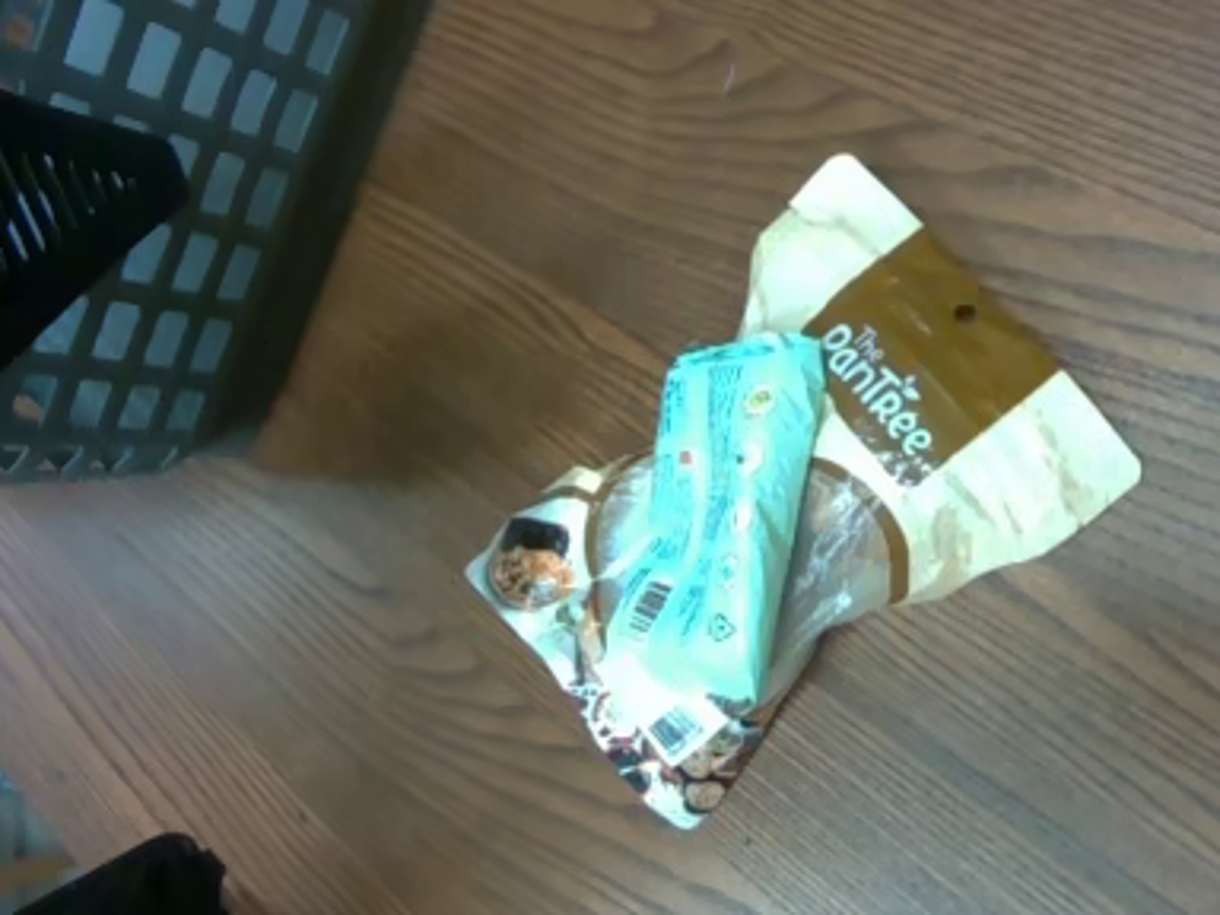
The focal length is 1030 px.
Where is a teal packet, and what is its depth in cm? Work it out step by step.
Pixel: (745, 392)
Opposite edges: (668, 755), (748, 340)
Span in pixels = sqrt((748 - 668)^2 + (755 - 340)^2) = 423 px
Real span ≈ 15.4 cm
Distance = focal length * real span / span in pixels = 1030 * 15.4 / 423 = 37.5 cm
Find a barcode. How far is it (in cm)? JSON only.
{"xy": [652, 598], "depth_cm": 36.8}
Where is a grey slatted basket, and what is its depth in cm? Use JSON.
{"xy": [236, 49], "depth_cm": 41.5}
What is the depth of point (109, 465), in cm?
46.8
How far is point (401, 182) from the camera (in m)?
0.491
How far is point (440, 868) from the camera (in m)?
0.467
